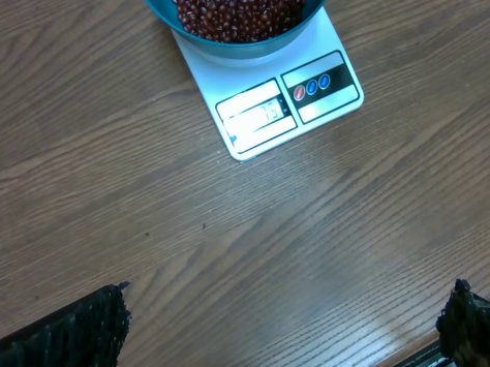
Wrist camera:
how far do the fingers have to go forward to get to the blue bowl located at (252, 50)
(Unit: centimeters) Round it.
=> 23 centimeters in the pointing direction.
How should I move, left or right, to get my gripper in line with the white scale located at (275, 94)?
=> Left for the white scale located at (275, 94).
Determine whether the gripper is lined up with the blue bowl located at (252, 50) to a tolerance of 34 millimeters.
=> nope
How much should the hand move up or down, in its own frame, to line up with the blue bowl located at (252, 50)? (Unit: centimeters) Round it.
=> Go 5 centimeters up.
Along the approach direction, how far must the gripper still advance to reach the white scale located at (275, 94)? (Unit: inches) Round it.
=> 11 inches forward.
